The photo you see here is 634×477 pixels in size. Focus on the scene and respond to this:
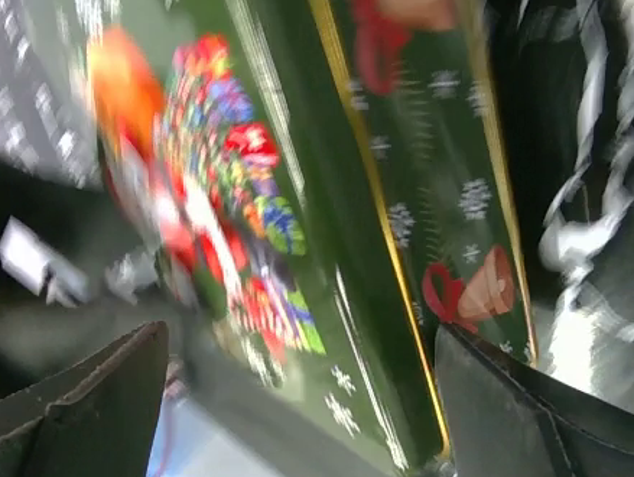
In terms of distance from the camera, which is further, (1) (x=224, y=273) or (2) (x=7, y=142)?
(2) (x=7, y=142)

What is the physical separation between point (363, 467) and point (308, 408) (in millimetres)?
196

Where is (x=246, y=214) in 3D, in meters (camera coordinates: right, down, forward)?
(-0.019, -0.006, 0.155)

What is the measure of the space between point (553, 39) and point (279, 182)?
0.275 ft

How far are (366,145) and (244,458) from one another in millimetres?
470

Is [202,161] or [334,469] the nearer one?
[202,161]

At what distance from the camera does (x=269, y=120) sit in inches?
5.01

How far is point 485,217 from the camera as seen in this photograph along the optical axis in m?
0.149

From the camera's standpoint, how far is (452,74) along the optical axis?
134 mm

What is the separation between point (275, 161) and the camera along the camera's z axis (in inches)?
5.23

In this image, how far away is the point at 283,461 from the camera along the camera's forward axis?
1.493 ft

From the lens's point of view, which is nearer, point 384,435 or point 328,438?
point 384,435

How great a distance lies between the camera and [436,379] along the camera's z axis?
0.478 feet

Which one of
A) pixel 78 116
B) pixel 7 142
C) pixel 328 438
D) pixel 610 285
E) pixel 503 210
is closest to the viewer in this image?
pixel 503 210

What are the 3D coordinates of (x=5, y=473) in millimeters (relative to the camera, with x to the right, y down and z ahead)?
(-39, 29, 68)

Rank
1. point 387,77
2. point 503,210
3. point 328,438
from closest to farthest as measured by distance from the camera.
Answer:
point 387,77 < point 503,210 < point 328,438

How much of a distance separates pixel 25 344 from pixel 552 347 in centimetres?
18.9

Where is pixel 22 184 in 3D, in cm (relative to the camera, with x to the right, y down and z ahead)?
(-13.9, -2.5, 26.3)

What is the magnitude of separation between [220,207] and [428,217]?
0.061m

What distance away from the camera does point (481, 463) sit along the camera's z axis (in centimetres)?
10.8

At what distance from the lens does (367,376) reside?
14.6 cm

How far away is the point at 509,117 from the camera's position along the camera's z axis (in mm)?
172

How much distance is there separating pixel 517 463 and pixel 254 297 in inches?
3.98
